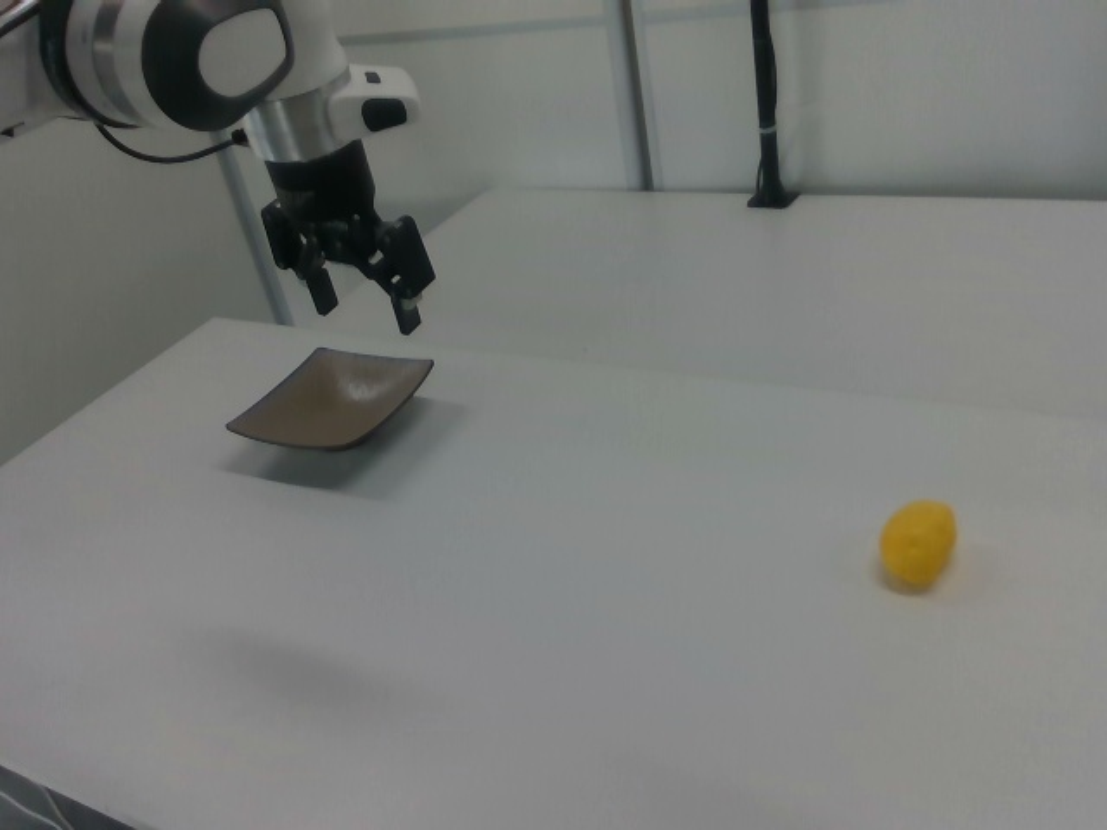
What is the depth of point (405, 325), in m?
0.87
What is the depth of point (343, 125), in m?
0.76
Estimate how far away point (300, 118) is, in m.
0.75
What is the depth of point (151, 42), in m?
0.63
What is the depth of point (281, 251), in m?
0.89
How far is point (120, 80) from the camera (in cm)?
65.0
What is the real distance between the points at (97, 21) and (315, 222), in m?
0.21
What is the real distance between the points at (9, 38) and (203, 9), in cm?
13.6
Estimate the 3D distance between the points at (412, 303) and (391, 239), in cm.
7.2
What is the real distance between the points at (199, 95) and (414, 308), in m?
0.26
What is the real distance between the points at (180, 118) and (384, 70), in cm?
19.5
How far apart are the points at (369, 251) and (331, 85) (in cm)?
13.8
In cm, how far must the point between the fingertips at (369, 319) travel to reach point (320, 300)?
4.7
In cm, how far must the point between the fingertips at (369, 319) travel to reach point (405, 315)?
5.4
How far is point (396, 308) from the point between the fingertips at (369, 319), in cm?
5.6
